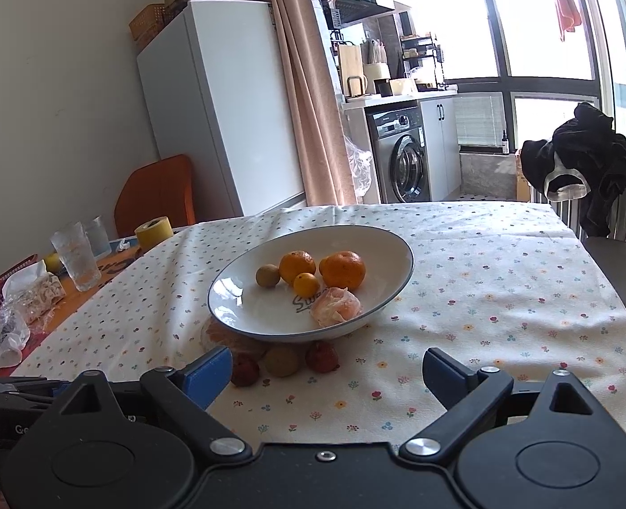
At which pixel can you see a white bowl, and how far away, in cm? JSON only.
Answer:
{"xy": [388, 247], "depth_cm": 34.7}

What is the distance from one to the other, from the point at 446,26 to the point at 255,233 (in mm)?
2800

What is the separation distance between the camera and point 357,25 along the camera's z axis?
2385mm

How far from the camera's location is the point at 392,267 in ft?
1.054

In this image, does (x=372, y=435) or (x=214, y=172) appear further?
(x=214, y=172)

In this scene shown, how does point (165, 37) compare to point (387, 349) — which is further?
point (165, 37)

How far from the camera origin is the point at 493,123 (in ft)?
7.737

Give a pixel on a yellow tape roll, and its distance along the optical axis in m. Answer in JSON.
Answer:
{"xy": [152, 231], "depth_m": 0.634}

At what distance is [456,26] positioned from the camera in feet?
7.015

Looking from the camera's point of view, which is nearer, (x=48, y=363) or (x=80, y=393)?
(x=80, y=393)

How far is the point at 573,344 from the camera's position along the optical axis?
19.6cm

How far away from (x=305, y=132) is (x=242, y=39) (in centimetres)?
47.1

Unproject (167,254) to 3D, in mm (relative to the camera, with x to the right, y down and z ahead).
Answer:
(-269, -1, 577)

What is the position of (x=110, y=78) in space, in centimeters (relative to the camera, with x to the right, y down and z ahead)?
(-92.0, -80.2, 114.7)

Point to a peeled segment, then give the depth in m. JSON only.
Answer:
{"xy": [336, 306], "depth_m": 0.259}

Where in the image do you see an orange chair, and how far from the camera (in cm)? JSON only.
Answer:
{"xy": [155, 195], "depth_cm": 123.1}

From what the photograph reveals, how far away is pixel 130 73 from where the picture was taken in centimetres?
120.9

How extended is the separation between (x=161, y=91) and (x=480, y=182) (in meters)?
2.520

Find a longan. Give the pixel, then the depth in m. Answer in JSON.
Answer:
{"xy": [281, 360], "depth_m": 0.248}

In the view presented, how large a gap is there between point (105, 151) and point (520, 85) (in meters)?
2.801

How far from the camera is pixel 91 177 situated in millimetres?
1192

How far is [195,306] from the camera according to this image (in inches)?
15.23
